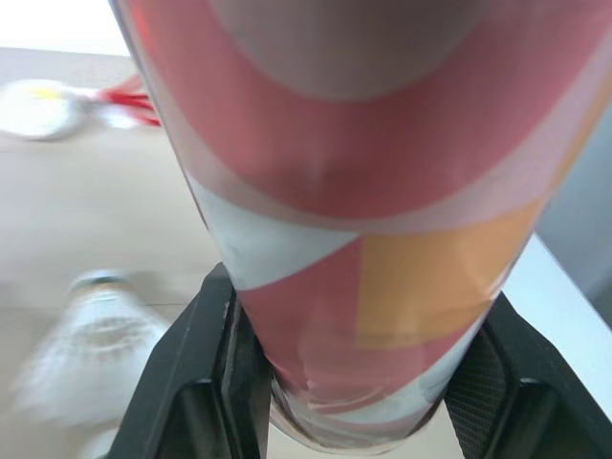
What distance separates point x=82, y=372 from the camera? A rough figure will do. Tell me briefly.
Point x=82, y=372 sits 16 cm from the camera.
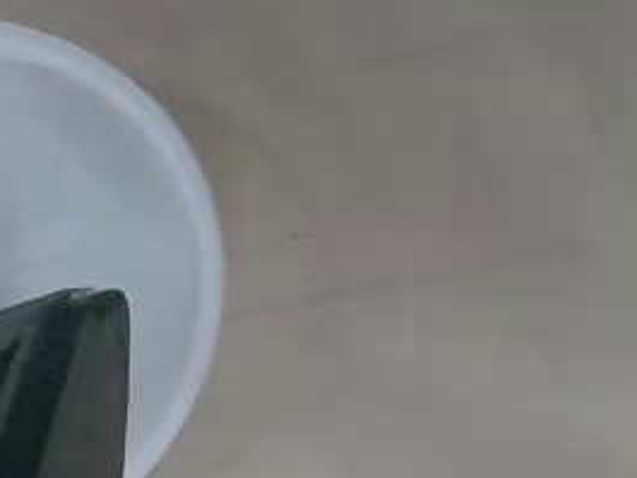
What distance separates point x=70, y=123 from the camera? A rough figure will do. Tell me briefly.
Point x=70, y=123 sits 12 cm from the camera.
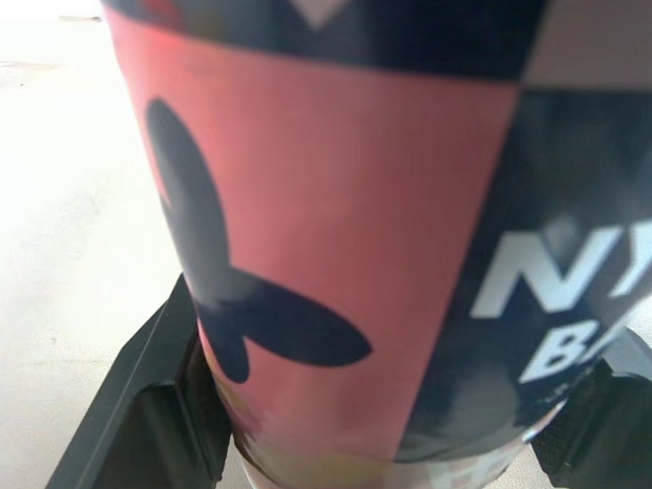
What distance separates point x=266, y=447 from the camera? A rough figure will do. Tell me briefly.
Point x=266, y=447 sits 6 cm from the camera.
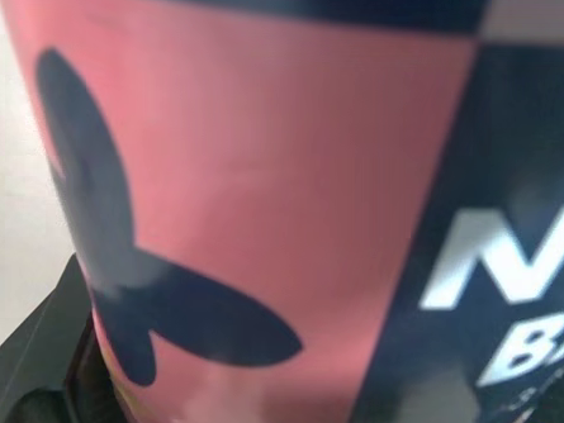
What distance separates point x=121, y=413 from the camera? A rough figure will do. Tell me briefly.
Point x=121, y=413 sits 7 cm from the camera.
